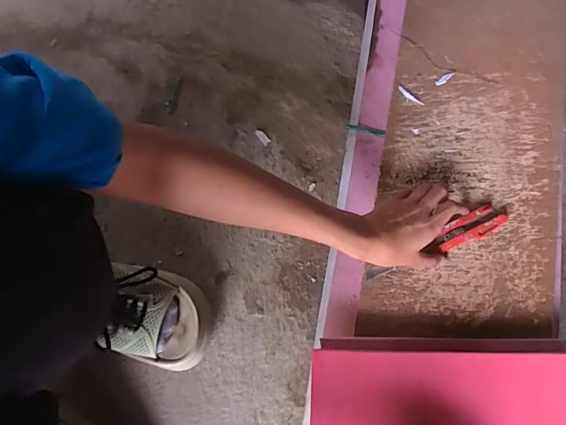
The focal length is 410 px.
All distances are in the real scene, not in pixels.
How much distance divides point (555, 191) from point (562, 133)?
8.0 centimetres

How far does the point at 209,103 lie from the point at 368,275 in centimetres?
34.5

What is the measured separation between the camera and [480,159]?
0.489 meters

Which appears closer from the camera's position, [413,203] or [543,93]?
[413,203]

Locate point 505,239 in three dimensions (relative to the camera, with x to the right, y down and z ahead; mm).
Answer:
(268, 32, 460)

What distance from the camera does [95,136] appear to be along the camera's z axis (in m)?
0.270

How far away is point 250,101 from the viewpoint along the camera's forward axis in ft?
2.051

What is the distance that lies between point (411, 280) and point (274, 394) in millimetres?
223

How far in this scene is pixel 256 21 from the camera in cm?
65.8

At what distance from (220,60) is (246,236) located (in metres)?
0.274

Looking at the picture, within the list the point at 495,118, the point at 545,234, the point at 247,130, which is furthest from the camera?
the point at 247,130

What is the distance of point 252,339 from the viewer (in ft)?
1.792

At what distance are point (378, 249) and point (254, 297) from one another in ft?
0.691

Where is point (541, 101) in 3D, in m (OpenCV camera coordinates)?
(0.337, -0.146, 0.490)

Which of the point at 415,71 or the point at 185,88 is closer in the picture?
the point at 415,71

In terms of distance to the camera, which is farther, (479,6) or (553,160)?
(479,6)

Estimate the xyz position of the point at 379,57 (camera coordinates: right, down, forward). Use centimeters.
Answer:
(13.4, -21.1, 55.2)

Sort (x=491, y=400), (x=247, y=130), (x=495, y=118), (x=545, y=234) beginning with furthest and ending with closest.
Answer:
(x=247, y=130) > (x=495, y=118) > (x=545, y=234) > (x=491, y=400)

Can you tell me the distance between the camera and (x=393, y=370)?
41.9 cm

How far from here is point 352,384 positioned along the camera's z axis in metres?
0.426

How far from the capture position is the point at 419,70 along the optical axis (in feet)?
1.735

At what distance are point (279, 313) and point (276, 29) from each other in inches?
16.72

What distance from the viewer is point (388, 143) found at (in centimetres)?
51.6
